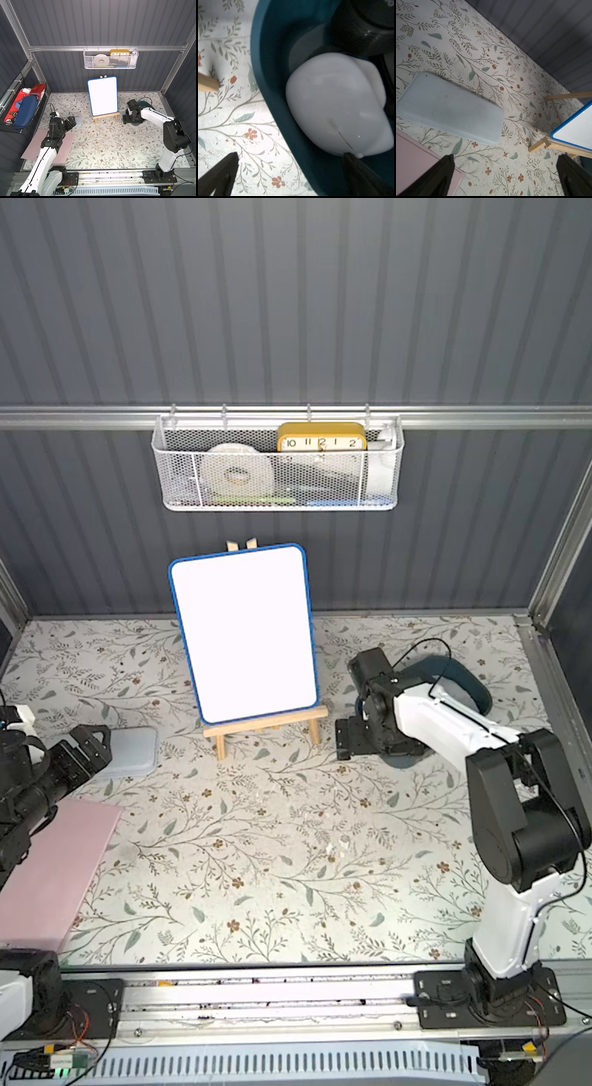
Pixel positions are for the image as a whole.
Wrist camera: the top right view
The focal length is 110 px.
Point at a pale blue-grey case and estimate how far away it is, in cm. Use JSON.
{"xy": [452, 108], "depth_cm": 22.0}
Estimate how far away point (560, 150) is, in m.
0.27
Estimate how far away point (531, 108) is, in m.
0.39
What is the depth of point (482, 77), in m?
0.32
